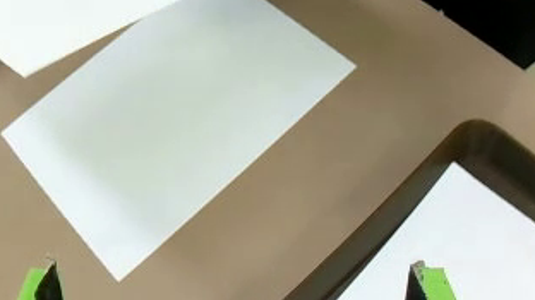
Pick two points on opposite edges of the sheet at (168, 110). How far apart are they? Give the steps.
True size ≈ 29.0 cm
Opposite edges: (60, 208), (278, 12)
Size in pixels = √((278 − 60)² + (208 − 12)²) = 293 px
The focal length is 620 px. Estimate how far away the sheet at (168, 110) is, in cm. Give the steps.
Depth = focal length × true size ÷ size in pixels = 620 × 29.0 ÷ 293 = 61.4 cm
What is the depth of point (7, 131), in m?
0.60
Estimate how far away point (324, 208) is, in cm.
51.3
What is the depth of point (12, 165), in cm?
58.1
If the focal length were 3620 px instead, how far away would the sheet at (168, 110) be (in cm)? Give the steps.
Depth = focal length × true size ÷ size in pixels = 3620 × 29.0 ÷ 293 = 358.3 cm
